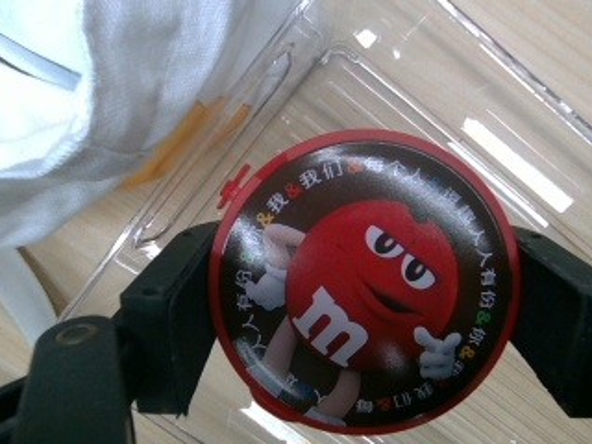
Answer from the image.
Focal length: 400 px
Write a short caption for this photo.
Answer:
Gripper holding a round candy container
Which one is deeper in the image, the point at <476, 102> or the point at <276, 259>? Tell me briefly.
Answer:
The point at <476, 102> is further.
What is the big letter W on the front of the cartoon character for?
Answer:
It's a letter m, not a W.
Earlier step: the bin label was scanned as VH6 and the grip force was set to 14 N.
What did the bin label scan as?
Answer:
The bin label scanned as VH6.
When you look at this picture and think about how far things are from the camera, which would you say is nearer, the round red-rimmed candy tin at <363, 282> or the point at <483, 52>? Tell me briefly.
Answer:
The round red-rimmed candy tin at <363, 282> is nearer.
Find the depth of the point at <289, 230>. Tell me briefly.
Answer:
About 7.4 centimeters from the camera.
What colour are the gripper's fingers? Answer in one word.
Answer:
Black
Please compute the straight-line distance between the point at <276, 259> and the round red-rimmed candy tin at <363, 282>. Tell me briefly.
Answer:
Looks like 1.6 centimeters.
